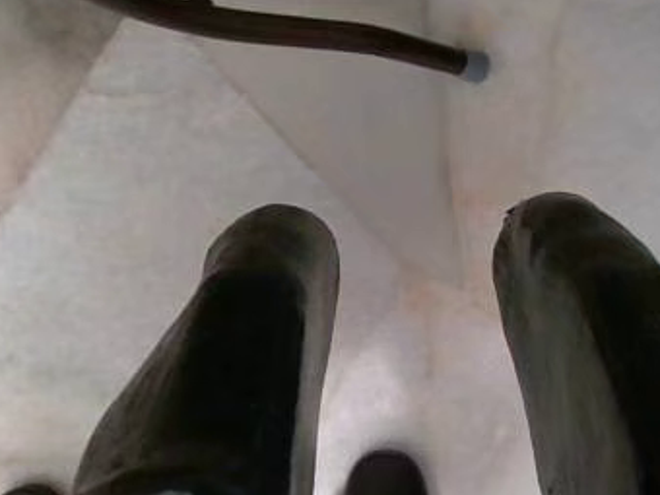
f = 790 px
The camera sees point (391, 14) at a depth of 71.0cm.
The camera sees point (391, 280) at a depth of 67.3cm.
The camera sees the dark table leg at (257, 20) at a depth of 58.2cm.
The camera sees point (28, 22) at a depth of 73.8cm.
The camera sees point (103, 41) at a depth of 72.8cm.
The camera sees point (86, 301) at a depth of 69.5cm.
